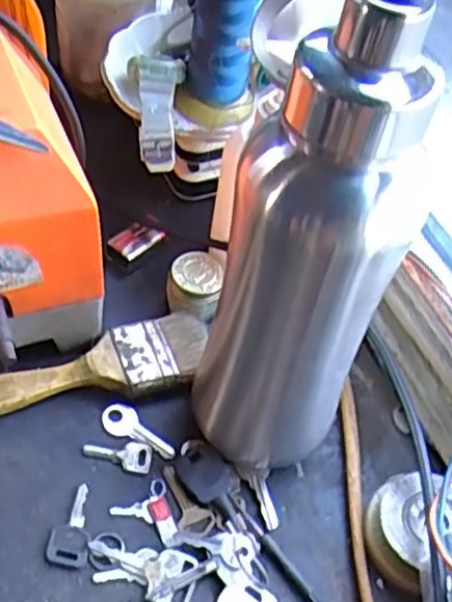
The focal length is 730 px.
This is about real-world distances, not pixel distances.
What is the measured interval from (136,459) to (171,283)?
116 millimetres

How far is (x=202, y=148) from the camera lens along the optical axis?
1.722 ft

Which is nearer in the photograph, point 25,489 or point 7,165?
point 7,165

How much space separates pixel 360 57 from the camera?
259 mm

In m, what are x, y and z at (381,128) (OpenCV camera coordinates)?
(0.057, -0.064, 0.270)

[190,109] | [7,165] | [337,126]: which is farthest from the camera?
[190,109]

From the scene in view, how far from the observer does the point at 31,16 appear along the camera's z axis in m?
0.488

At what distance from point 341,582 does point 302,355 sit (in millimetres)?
134

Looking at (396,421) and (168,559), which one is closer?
(168,559)

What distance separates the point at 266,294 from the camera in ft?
1.128

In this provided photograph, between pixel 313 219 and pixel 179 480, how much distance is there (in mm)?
190

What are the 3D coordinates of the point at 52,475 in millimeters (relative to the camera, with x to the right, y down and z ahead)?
(-98, 99, 408)

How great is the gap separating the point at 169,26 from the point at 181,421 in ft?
0.992

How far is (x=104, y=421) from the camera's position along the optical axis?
0.434 m

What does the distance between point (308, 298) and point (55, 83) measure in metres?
0.209

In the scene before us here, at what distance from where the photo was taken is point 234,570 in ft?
1.281

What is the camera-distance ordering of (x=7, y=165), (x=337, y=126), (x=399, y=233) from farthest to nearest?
1. (x=7, y=165)
2. (x=399, y=233)
3. (x=337, y=126)

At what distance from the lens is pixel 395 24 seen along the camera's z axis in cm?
25.0

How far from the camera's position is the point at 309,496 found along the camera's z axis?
0.429 m

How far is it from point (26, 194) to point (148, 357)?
133 millimetres

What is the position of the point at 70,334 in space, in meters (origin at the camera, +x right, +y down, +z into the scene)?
(-0.095, 0.021, 0.437)

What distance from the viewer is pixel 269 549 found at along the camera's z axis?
403mm
